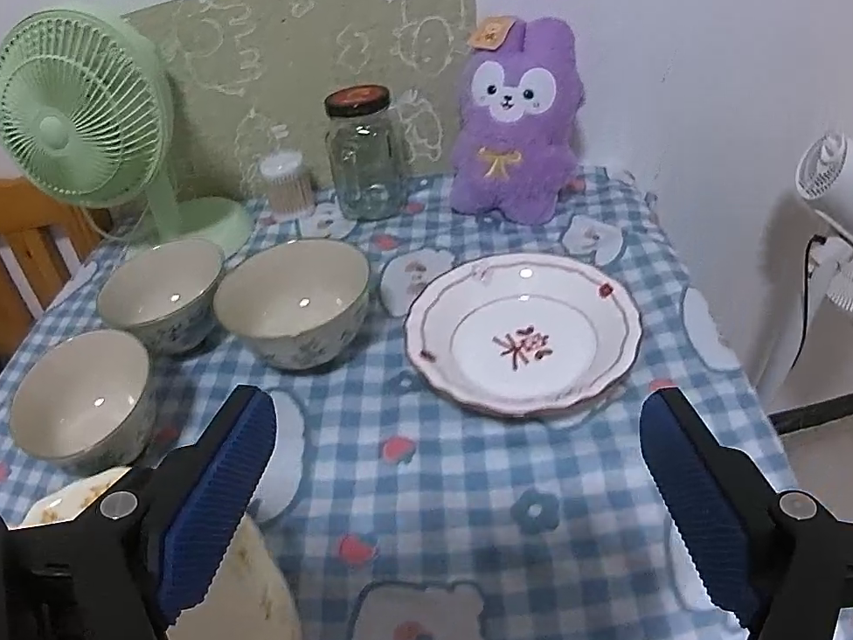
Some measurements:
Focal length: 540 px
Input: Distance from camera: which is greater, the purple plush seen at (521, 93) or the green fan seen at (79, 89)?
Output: purple plush
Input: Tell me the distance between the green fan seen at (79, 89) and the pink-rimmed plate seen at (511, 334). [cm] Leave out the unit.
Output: 42.9
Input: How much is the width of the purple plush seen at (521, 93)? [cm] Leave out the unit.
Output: 12.0
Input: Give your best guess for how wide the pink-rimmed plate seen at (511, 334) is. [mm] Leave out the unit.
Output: 173
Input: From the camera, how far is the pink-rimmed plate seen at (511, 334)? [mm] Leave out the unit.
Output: 425
